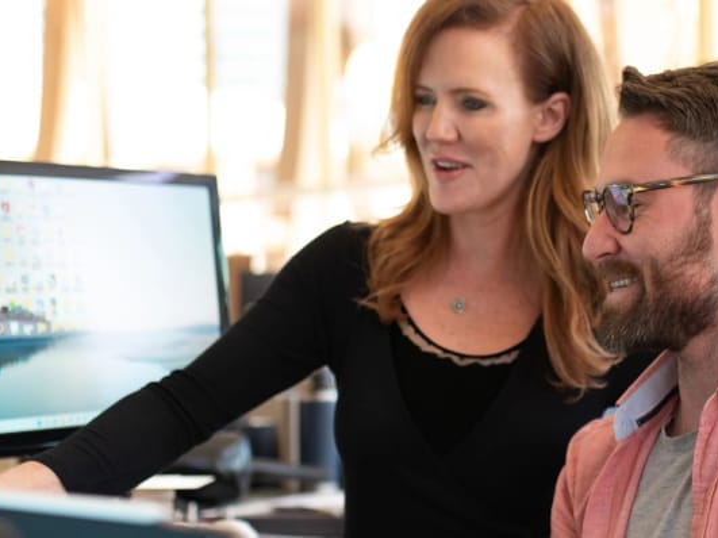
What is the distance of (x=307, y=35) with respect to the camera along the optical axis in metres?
11.1

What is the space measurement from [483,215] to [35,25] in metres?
10.4

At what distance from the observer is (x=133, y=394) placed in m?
1.79

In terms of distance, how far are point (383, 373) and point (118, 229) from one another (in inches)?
17.9

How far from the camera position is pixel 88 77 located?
1169cm

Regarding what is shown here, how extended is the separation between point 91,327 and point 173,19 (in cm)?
986

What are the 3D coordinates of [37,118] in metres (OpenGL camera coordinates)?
(-2.66, 1.25, -11.73)

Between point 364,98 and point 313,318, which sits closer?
point 313,318

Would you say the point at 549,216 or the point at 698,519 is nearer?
the point at 698,519

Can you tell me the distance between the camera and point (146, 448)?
5.67ft

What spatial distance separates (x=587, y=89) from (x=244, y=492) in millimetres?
2278

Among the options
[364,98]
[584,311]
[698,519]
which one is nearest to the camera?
[698,519]

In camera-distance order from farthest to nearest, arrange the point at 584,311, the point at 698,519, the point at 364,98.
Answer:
the point at 364,98 > the point at 584,311 > the point at 698,519

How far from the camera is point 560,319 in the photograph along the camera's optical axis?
1.84 meters

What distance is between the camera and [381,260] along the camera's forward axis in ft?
6.40

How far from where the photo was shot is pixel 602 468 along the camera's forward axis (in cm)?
159

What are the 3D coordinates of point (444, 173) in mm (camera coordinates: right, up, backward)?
(114, 128, -1868)

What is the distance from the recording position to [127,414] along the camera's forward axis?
5.70 ft

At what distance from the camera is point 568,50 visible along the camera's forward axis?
1905 mm

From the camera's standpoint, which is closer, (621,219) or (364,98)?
(621,219)

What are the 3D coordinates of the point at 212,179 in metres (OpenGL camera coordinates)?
(-0.22, 0.14, -2.14)

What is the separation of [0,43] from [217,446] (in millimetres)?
9465

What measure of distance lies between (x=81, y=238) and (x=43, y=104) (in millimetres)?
10106
